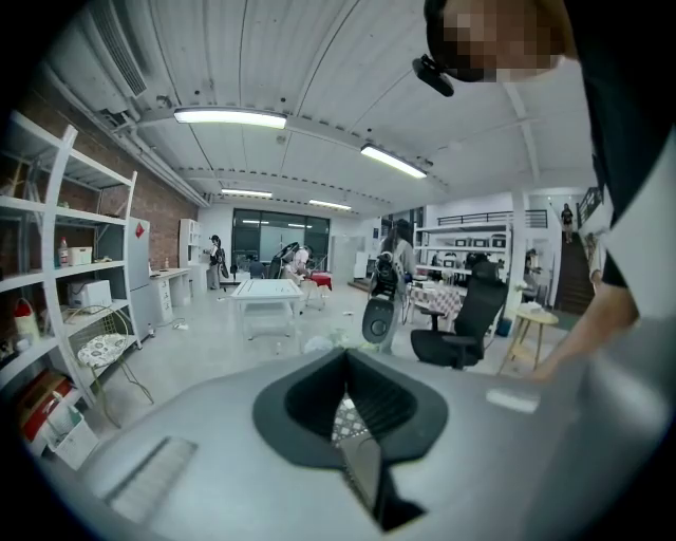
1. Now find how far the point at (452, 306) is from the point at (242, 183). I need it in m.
5.09
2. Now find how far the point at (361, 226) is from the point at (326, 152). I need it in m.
3.33
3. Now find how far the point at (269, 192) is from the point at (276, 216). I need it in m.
1.23
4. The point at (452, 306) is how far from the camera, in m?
1.93
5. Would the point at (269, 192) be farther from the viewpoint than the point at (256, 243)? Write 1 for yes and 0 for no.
0
